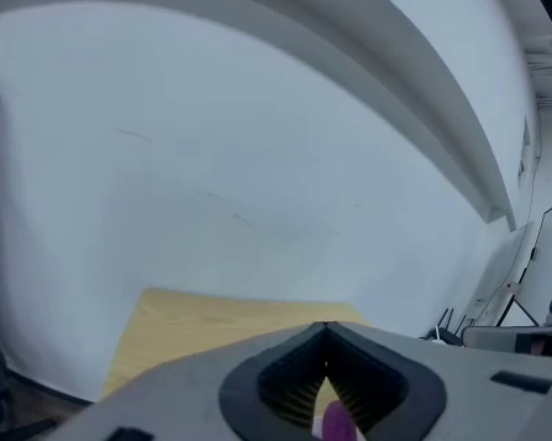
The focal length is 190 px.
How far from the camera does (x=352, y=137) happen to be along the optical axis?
41.6cm

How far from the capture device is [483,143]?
0.398 m

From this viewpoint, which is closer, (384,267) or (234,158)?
(234,158)

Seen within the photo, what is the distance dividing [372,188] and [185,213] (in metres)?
0.467

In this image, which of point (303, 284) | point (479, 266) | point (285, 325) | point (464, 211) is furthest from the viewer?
point (479, 266)

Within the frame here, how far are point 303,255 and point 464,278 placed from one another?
4.861 ft

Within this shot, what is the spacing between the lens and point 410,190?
0.520 meters

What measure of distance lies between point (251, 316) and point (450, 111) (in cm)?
83.7

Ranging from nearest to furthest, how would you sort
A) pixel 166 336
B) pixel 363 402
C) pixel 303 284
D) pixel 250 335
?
pixel 363 402, pixel 166 336, pixel 250 335, pixel 303 284

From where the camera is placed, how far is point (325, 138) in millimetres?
401

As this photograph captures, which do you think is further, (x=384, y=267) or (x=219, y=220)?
(x=384, y=267)

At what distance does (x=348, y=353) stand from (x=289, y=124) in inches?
15.82

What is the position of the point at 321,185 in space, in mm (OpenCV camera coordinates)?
(107, -84, 433)

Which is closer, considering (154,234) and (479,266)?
(154,234)

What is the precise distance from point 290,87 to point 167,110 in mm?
241

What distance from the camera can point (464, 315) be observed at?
92.6cm

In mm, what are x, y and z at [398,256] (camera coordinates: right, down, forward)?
(455, 134, 591)

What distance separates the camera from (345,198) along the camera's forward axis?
461 millimetres

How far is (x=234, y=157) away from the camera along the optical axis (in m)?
0.366

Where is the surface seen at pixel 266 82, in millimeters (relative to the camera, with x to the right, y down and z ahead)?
(-31, -275, 335)

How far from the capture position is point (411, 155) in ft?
1.576

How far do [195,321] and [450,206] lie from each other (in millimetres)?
1024

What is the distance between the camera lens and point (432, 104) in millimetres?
412
